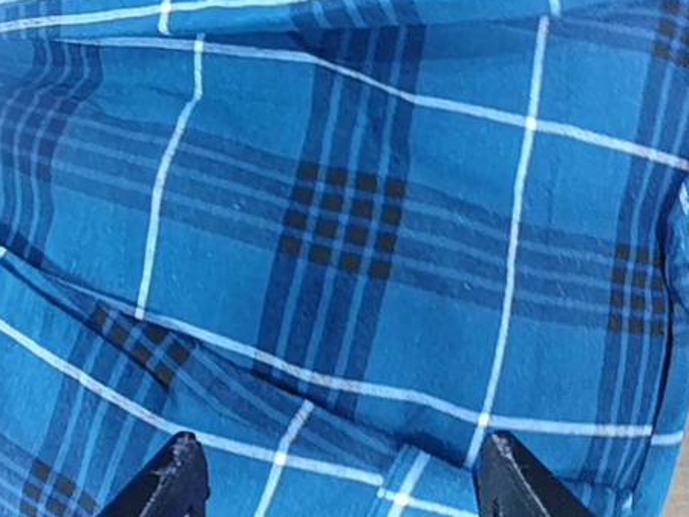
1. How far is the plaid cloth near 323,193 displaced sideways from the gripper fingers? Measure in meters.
0.005 left
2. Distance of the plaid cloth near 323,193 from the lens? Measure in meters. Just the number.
0.173
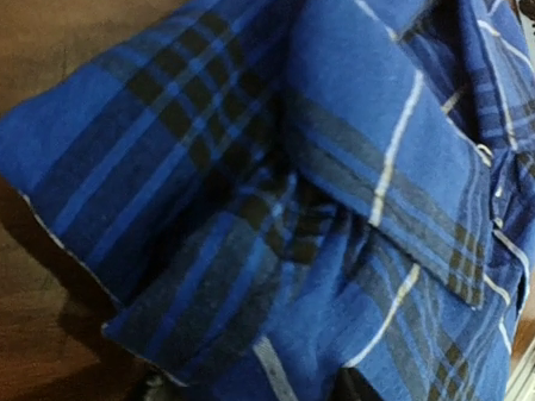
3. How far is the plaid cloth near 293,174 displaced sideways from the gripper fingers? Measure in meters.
0.009 right
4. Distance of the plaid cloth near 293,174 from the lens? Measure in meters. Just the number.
0.096
